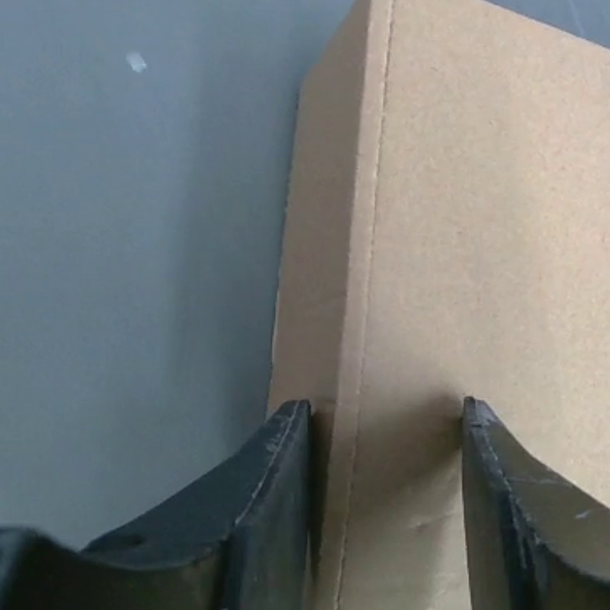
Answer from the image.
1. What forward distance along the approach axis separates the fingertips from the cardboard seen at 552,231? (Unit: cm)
Around 4.4 cm forward.
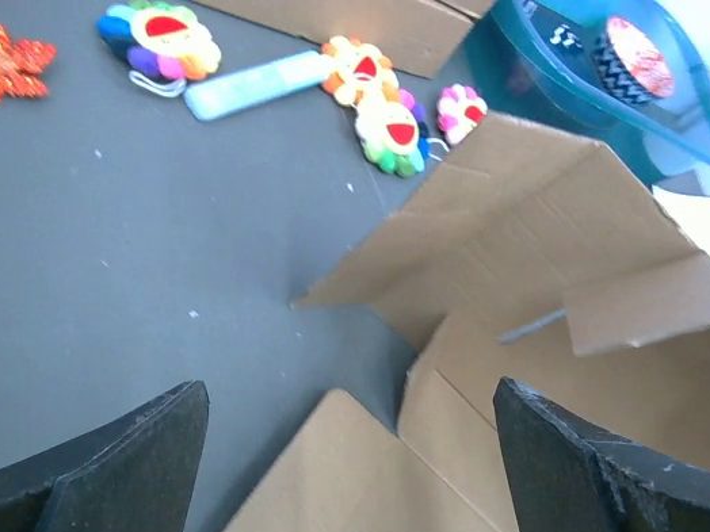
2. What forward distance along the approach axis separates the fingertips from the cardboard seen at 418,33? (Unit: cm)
Around 38.5 cm forward.
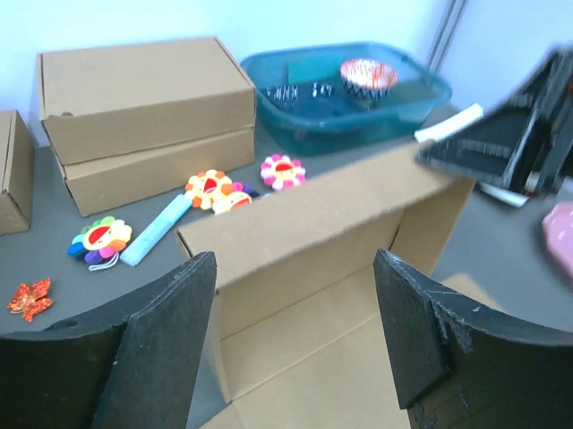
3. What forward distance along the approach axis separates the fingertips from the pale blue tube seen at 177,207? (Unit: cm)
Around 22.4 cm forward.
